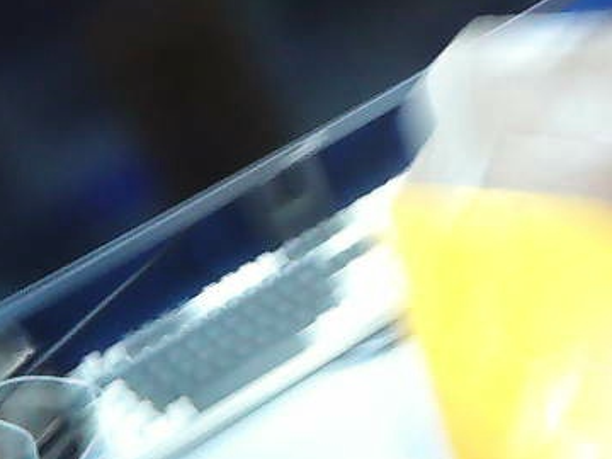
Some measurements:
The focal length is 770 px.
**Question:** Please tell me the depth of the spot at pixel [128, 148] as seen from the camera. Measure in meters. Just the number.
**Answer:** 0.552

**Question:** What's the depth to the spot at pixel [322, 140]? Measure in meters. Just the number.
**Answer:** 0.618

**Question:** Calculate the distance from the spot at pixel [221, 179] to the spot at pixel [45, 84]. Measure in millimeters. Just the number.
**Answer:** 151

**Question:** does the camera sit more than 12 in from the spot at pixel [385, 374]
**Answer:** yes

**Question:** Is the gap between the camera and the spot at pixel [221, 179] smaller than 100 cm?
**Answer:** yes

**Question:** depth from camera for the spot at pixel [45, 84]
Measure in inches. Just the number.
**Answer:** 20.1

